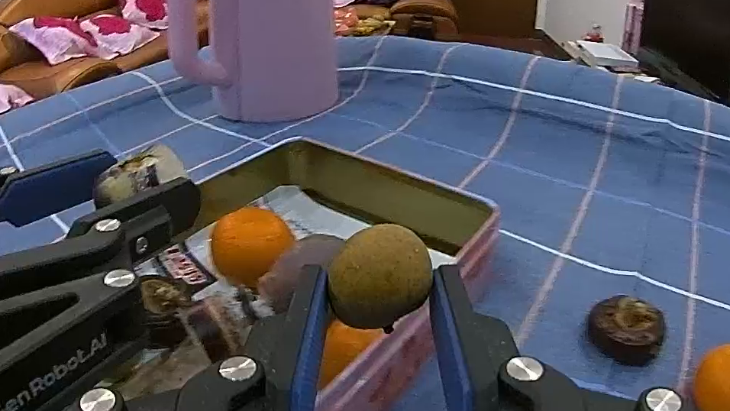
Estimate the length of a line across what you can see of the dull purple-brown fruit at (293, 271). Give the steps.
True span: about 4.0 cm
Opposite edges: (266, 301), (328, 234)
Apparent span = sqrt((328 - 266)^2 + (301 - 234)^2) = 91 px
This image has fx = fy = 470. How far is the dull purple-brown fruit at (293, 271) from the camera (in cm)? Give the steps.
Distance from the camera = focal length * true span / apparent span = 470 * 4.0 / 91 = 20.7 cm
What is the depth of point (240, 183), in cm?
27.9
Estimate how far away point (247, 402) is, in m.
0.071
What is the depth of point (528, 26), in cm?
419.6
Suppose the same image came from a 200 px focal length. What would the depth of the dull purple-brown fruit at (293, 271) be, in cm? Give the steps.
Distance from the camera = focal length * true span / apparent span = 200 * 4.0 / 91 = 8.8 cm
